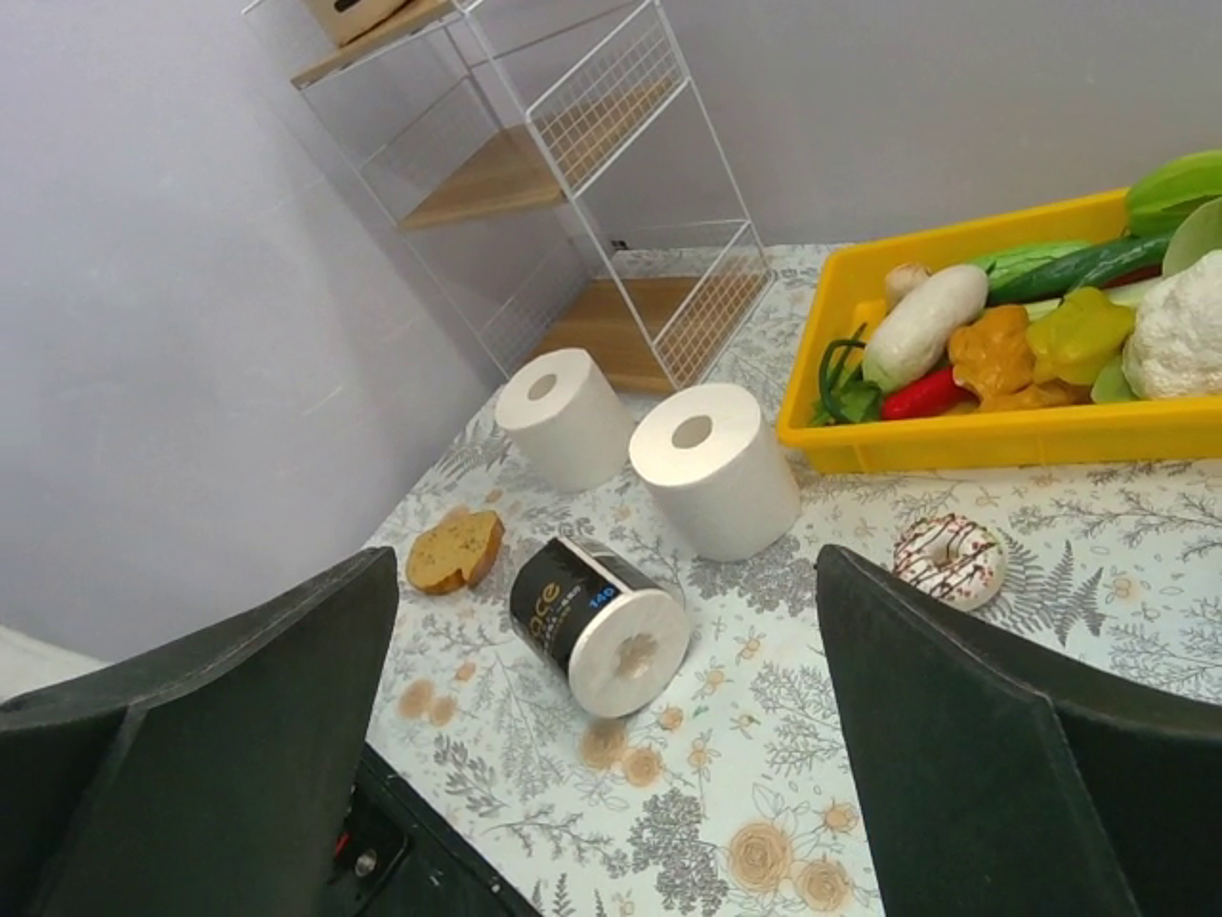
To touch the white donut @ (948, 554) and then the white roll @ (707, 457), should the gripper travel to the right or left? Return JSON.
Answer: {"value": "left"}
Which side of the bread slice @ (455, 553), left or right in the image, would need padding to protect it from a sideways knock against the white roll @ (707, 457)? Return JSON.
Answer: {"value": "right"}
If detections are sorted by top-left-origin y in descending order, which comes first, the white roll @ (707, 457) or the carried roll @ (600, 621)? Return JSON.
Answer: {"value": "the carried roll"}
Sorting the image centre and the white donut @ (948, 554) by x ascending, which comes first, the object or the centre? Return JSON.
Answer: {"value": "the centre"}
